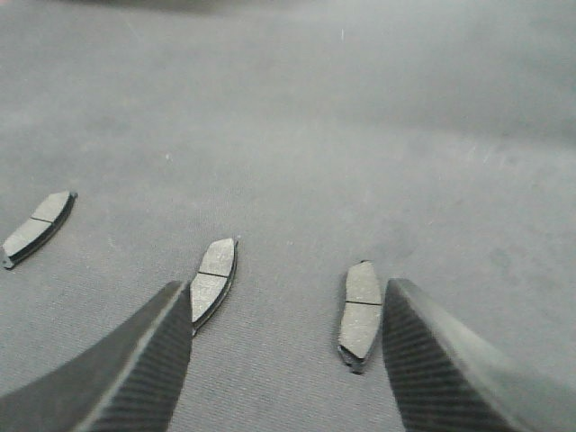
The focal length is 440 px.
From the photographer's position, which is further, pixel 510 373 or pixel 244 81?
pixel 244 81

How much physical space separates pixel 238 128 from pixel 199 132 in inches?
2.24

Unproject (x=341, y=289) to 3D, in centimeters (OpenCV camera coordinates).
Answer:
(5.3, 8.8, 44.4)

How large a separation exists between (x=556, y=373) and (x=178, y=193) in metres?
0.430

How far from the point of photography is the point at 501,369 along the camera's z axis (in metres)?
0.082

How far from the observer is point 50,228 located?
507 mm

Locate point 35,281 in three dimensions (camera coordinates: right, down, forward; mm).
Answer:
(-265, 84, 470)

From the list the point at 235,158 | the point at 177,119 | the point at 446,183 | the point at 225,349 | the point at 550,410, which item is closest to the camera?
the point at 550,410

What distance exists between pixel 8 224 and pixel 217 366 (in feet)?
1.055

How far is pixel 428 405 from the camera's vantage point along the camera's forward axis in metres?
0.093

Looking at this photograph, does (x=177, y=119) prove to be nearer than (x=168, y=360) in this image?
No

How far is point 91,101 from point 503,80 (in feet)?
2.134

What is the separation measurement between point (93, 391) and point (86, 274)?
441 millimetres

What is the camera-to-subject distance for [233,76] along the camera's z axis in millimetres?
750

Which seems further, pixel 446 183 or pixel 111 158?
pixel 111 158

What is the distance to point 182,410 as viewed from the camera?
0.370 meters

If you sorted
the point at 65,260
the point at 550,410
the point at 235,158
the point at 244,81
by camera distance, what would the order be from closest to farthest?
the point at 550,410, the point at 65,260, the point at 235,158, the point at 244,81

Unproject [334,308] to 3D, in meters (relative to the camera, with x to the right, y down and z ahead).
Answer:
(0.044, 0.103, 0.429)

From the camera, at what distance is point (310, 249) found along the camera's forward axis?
48.1 cm

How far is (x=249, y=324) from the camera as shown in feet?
1.385

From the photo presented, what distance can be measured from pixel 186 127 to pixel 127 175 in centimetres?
11.9

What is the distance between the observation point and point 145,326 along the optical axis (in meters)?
0.099

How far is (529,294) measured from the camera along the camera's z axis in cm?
43.1
